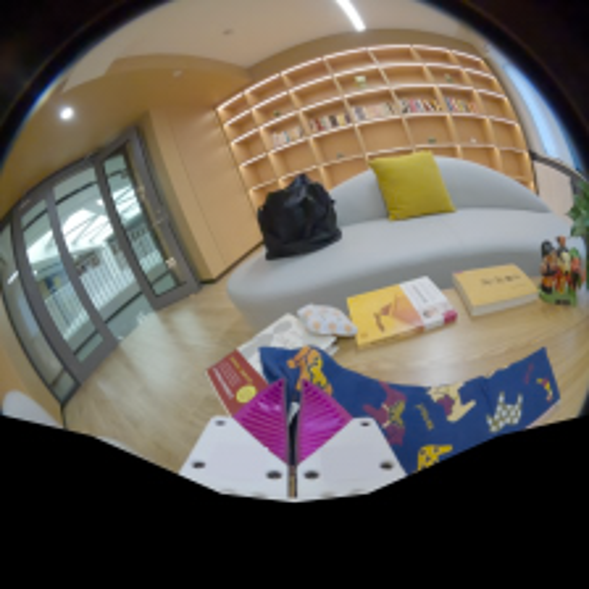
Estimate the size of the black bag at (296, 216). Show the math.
Physical size ≈ 29.2 cm
Edges: (289, 187), (305, 251)
Size in pixels = √((305 - 289)² + (251 - 187)²) = 66 px
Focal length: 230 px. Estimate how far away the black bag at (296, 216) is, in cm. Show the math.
Distance from the camera = focal length · physical size / size in pixels = 230 · 29.2 / 66 = 101.8 cm
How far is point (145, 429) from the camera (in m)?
0.86
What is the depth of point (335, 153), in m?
2.37
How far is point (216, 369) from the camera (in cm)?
41.0
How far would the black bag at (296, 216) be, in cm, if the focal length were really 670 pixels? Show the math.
Distance from the camera = focal length · physical size / size in pixels = 670 · 29.2 / 66 = 296.4 cm
